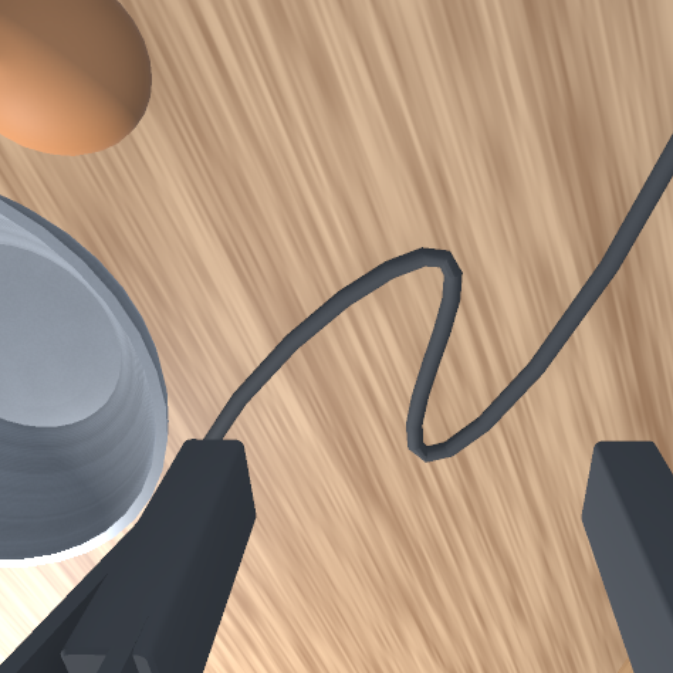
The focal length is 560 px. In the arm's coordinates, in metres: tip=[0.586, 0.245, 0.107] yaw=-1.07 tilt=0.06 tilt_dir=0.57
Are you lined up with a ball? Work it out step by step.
Ball: pixel (51, 67)
Where the gripper would land: (419, 318)
Error right in the picture ≈ -0.073 m
Error up in the picture ≈ 0.069 m
Picture right, in the arm's axes = (cos(yaw), sin(yaw)) = (cos(-1.07), sin(-1.07)) = (0.480, -0.877)
Picture up, in the arm's axes = (-sin(yaw), cos(yaw)) = (0.877, 0.480)
Move = error right × picture right + error up × picture up = -0.073 × (0.480, -0.877) + 0.069 × (0.877, 0.480) = (0.025, 0.097) m
New position = tip + move = (0.586, 0.245) + (0.025, 0.097) = (0.611, 0.342) m
Distance to move = √(0.025² + 0.097²) = 0.100 m
Lined up (within 0.02 m)? 0.100 ≥ 0.02, so no
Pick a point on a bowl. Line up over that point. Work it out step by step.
Bowl: pixel (46, 391)
Where the gripper would land: (419, 318)
Error right in the picture ≈ -0.119 m
Error up in the picture ≈ -0.024 m
Picture right, in the arm's axes = (cos(yaw), sin(yaw)) = (cos(-1.07), sin(-1.07)) = (0.480, -0.877)
Picture up, in the arm's axes = (-sin(yaw), cos(yaw)) = (0.877, 0.480)
Move = error right × picture right + error up × picture up = -0.119 × (0.480, -0.877) + (-0.024) × (0.877, 0.480) = (-0.078, 0.093) m
New position = tip + move = (0.586, 0.245) + (-0.078, 0.093) = (0.508, 0.338) m
Distance to move = √((-0.078)² + 0.093²) = 0.121 m
Already lined up (within 0.02 m)? 0.121 ≥ 0.02, so no
